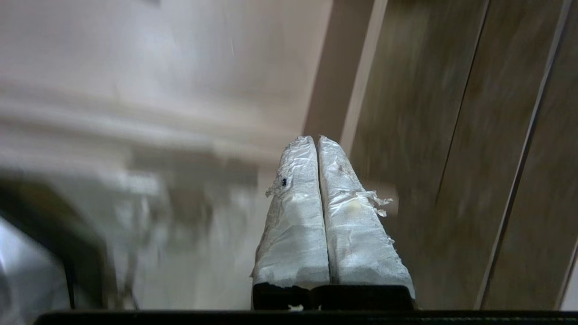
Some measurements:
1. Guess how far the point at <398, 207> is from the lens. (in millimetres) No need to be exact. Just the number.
469
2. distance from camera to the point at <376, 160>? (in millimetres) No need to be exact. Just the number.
531
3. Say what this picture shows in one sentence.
A blurry indoor view shows two pale, wrapped gripper fingers held together in front of brown panels and a light-coloured surface.
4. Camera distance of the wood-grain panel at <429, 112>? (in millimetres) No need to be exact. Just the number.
432
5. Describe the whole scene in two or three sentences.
A gripper with two fingers wrapped in a whitish, tattered covering points into a blurry indoor space. Brownish panels with dark seams run along the right side, while a pale, smooth surface fills the upper left. The lower left is too blurred to make out clearly, with dark and light shapes mixed together.
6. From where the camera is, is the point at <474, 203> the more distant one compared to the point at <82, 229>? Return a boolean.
False
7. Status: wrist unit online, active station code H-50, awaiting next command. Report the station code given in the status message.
H-50
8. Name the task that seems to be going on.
Unclear; perhaps moving the gripper through a room
